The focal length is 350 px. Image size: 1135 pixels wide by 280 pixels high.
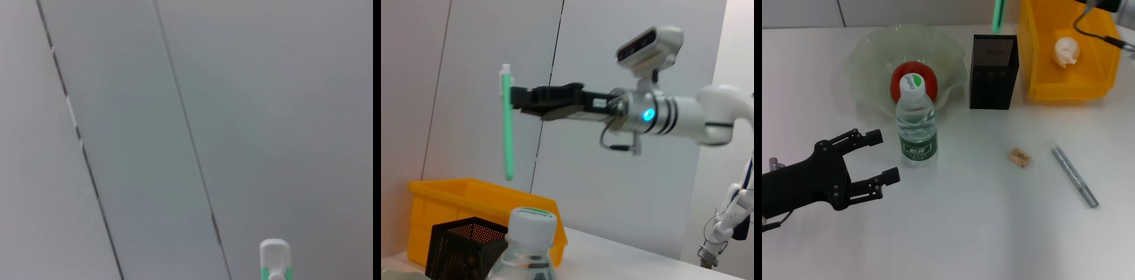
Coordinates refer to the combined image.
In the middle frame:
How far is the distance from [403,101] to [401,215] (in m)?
0.178

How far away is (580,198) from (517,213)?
2.244 feet

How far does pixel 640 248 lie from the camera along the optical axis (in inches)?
33.53

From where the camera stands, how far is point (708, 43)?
83.4cm

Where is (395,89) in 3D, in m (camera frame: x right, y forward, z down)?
(-0.241, 0.515, -0.075)

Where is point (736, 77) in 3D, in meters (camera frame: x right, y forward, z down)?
(1.131, 2.352, -0.423)

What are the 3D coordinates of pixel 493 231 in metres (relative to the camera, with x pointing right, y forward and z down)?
(-0.088, 0.444, 0.112)

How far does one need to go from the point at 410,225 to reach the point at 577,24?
0.646 metres

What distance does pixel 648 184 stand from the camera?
33.61 inches

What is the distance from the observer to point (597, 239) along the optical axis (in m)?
0.827

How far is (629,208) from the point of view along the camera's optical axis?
86.5cm

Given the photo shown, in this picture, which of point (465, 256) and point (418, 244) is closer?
point (465, 256)

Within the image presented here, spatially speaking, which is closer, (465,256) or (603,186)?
(465,256)

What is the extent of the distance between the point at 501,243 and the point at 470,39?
40.5cm

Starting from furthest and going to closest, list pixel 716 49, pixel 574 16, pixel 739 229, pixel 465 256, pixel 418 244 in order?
pixel 739 229, pixel 574 16, pixel 716 49, pixel 418 244, pixel 465 256

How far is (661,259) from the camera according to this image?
76.8 cm

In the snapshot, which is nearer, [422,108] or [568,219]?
[422,108]

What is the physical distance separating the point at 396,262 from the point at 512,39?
48.5 cm

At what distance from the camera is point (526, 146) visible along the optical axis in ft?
2.940

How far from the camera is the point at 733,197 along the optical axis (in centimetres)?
191.3

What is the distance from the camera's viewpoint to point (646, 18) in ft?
2.887

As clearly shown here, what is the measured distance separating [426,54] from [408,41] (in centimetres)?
3.9

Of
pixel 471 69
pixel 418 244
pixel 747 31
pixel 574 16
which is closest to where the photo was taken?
pixel 418 244
